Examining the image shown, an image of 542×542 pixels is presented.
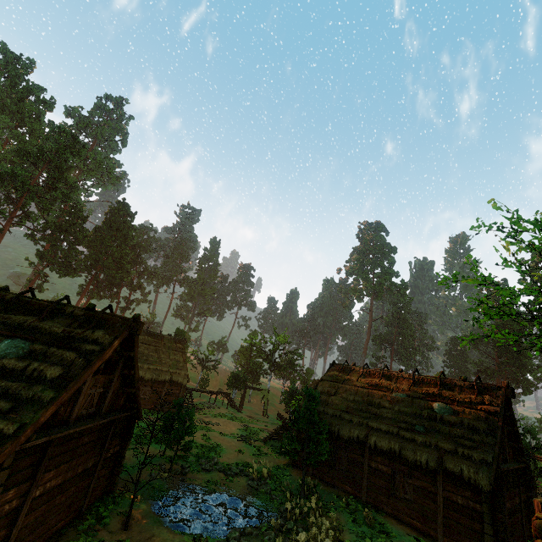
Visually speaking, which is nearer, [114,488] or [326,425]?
[114,488]

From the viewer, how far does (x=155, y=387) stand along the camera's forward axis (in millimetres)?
28984

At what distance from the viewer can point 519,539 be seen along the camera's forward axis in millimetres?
14148

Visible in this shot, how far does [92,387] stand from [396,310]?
73.0 meters

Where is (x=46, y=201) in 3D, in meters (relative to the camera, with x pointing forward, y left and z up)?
(46.50, 38.58, 11.99)

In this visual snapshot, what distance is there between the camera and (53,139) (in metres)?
45.2

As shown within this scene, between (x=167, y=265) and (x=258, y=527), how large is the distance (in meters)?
63.3

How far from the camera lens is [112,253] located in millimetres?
51156

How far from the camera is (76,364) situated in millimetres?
9398

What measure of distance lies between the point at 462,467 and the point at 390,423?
4.21m

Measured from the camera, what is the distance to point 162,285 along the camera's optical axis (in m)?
68.8

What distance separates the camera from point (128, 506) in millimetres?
12477

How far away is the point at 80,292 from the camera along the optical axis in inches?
2034

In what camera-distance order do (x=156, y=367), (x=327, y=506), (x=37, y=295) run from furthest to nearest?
1. (x=37, y=295)
2. (x=156, y=367)
3. (x=327, y=506)

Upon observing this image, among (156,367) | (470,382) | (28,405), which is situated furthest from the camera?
(156,367)

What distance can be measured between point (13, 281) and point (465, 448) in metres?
94.5

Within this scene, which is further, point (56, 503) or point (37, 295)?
point (37, 295)

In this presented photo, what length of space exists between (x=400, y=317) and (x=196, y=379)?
5400cm

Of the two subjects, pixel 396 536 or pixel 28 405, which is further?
pixel 396 536

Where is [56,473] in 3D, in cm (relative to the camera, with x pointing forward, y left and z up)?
(909, 720, -681)

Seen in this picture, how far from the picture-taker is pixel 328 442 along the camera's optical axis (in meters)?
16.8

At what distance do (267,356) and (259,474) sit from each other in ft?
106

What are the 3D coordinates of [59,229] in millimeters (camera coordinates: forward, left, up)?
(45219, 35256, 6995)
